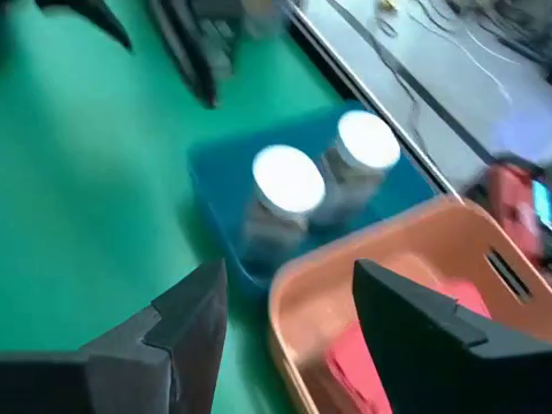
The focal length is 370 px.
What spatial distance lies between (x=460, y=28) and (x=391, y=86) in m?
0.88

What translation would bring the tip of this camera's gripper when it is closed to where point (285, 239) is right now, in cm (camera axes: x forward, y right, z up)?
(15.9, 0.1, -0.4)

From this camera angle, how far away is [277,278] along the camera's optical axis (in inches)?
9.32

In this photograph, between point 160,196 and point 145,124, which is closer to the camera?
point 160,196

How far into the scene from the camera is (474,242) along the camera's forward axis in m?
0.32

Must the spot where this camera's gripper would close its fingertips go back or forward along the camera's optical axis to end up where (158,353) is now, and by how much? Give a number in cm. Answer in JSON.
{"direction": "back", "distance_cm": 5.3}

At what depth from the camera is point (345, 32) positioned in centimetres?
208.4

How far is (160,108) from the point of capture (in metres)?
0.40

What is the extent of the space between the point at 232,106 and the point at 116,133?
0.426 feet

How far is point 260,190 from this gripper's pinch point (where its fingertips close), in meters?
0.13

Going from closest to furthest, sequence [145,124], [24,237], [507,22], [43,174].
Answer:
[24,237]
[43,174]
[145,124]
[507,22]

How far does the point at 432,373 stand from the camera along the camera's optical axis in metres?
0.07

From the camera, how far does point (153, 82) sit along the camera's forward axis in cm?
41.2

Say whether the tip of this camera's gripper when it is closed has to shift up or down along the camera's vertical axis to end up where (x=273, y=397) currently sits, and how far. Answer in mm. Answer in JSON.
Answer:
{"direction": "down", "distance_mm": 124}

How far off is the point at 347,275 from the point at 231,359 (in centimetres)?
12.0

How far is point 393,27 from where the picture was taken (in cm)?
221.4

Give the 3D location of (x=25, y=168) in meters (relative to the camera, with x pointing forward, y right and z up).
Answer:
(0.324, -0.226, 0.035)

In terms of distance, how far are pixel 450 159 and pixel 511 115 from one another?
0.59 meters

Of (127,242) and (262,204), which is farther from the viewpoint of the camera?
(127,242)

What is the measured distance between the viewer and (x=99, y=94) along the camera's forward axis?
0.39 metres

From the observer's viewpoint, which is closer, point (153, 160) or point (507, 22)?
point (153, 160)

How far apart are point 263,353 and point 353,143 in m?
0.17

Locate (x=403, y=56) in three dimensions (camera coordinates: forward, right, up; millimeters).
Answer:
(2077, 694, 824)

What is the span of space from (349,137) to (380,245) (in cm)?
9.0

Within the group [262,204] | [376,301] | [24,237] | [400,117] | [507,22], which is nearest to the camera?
[376,301]

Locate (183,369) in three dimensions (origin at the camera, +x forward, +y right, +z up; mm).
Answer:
(66, -17, -29)

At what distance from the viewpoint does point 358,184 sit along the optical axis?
0.29m
